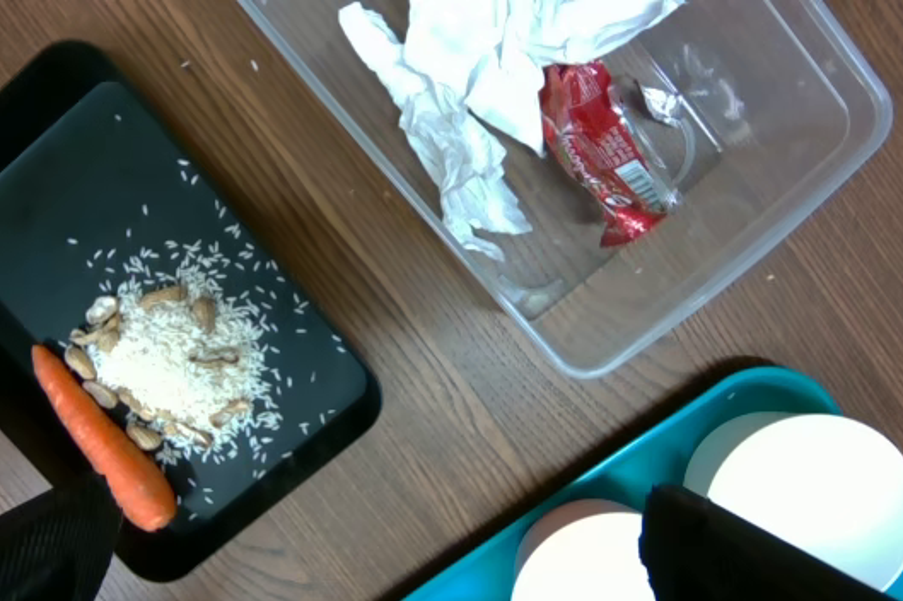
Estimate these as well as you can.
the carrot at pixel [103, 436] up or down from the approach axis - Down.
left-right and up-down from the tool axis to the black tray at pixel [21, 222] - Left: 21.9 cm / down: 2.8 cm.
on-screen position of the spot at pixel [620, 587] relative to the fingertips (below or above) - Below.
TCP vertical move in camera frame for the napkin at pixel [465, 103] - Up.
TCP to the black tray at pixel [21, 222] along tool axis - 25.1 cm.
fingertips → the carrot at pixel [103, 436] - 29.0 cm.
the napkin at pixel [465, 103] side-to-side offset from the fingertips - Right: 4.4 cm.
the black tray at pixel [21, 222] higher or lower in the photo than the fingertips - Higher.
